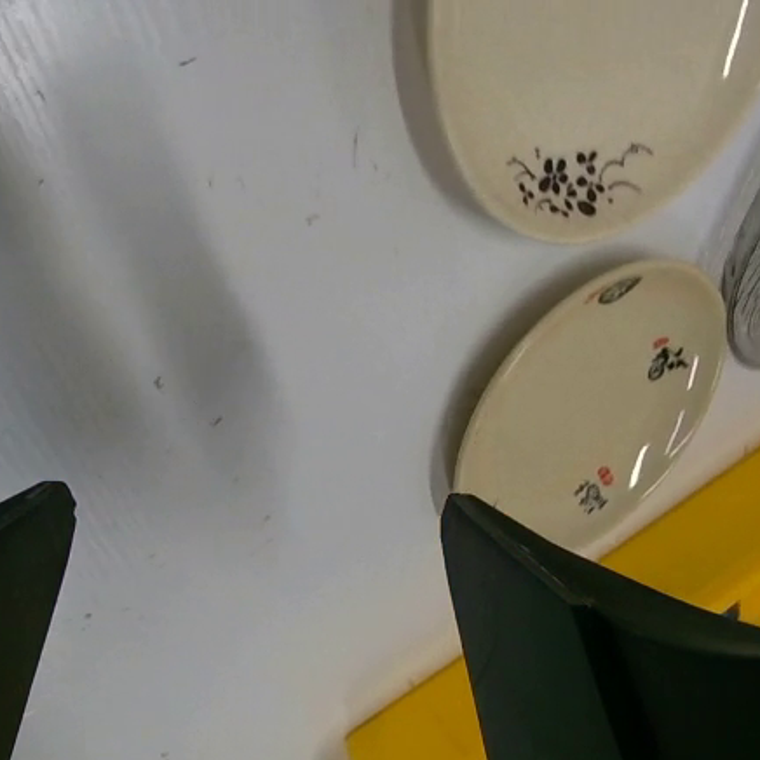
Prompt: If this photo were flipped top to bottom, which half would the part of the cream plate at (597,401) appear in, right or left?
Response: right

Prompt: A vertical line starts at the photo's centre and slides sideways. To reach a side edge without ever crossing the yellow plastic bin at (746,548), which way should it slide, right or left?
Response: left

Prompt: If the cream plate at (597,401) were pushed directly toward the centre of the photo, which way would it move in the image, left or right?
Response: left

